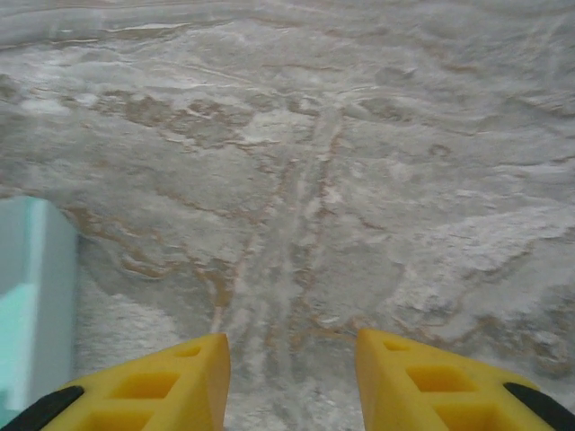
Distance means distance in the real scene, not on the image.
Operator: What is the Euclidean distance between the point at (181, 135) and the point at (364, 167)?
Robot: 5.2 inches
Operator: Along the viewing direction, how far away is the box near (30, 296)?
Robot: 6.2 inches
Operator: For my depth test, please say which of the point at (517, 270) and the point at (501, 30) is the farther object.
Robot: the point at (501, 30)
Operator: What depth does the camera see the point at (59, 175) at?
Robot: 9.3 inches
